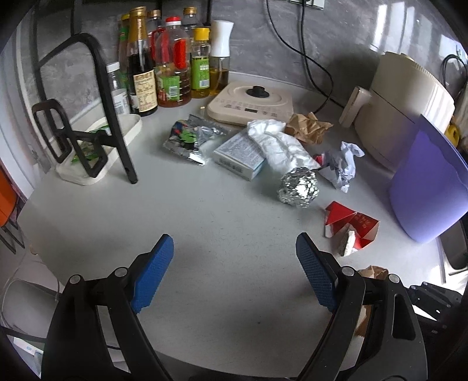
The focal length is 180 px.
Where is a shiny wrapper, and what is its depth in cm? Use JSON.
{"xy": [298, 189], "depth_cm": 19.5}
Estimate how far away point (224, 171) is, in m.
0.25
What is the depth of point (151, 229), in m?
0.18
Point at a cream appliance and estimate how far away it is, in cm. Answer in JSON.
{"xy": [241, 102], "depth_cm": 34.7}
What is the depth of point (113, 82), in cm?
26.9
